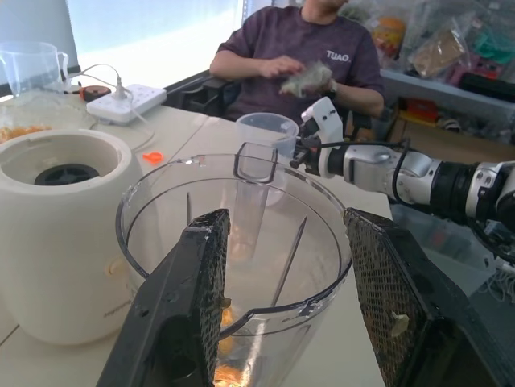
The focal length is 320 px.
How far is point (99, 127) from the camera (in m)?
0.63
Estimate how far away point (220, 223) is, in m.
0.09
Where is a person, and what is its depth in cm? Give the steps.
Location: (298, 56)
Edge pixels: (209, 69), (377, 55)
Span in the image = √((377 - 209)² + (69 - 55)²) = 169 px
True span ≈ 55.9 cm
Distance from the camera = focal length · true span / span in the image = 320 · 55.9 / 169 = 105.8 cm
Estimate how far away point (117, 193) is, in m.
0.24
